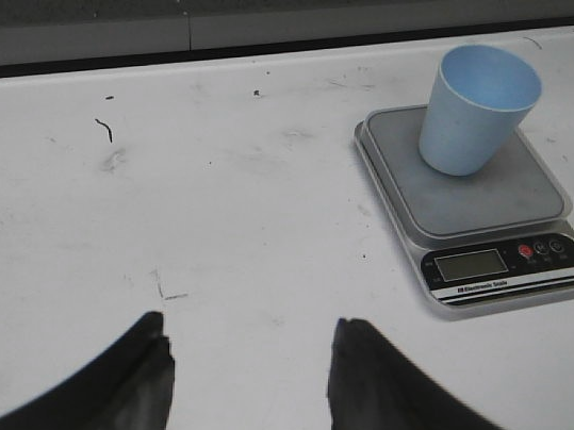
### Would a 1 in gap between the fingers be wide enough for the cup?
No

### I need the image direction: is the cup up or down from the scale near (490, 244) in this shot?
Up

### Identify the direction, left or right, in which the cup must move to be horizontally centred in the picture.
Left

